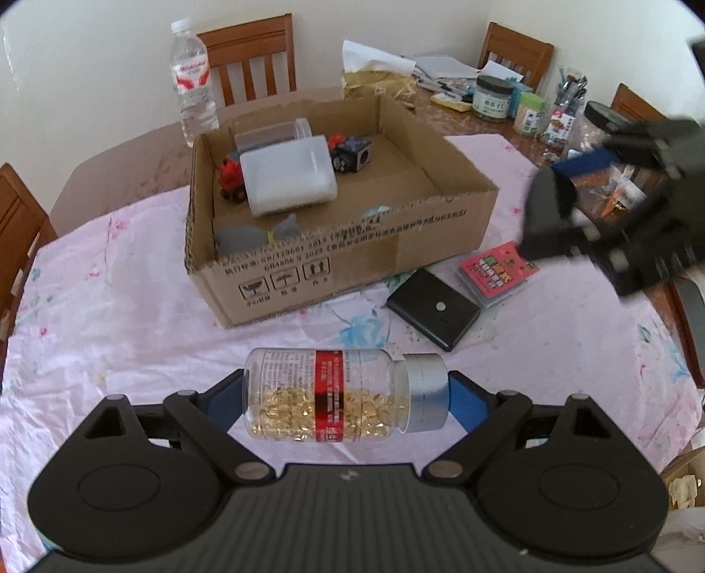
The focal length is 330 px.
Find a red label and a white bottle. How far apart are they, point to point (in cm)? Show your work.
Red label: pixel (329, 386), depth ≈ 12.0 cm
White bottle: pixel (189, 66), depth ≈ 34.5 cm
Gap in the image plane ≈ 42.3 cm
Depth gap = 34.5 − 12.0 = 22.5 cm
Total distance = √(gap in the image plane² + depth gap²) = √(42.3² + 22.5²) = 47.9 cm
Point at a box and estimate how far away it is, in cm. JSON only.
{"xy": [402, 148], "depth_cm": 38.1}
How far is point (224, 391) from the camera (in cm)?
11.0
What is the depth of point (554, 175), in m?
0.184
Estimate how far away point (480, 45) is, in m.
1.157
